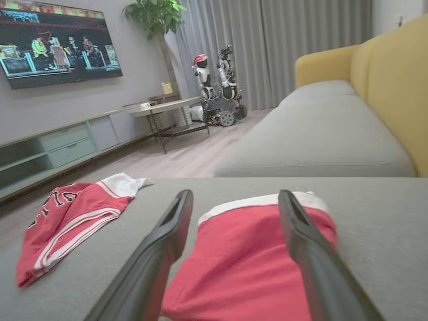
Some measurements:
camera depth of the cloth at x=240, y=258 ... 21 centimeters
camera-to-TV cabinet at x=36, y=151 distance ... 197 centimeters
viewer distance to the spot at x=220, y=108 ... 323 centimeters
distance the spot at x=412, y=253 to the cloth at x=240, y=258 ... 18 centimeters
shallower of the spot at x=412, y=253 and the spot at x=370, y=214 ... the spot at x=412, y=253
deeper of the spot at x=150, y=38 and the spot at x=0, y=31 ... the spot at x=150, y=38
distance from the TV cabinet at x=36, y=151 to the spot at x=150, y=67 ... 212 centimeters
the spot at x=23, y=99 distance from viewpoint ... 212 centimeters
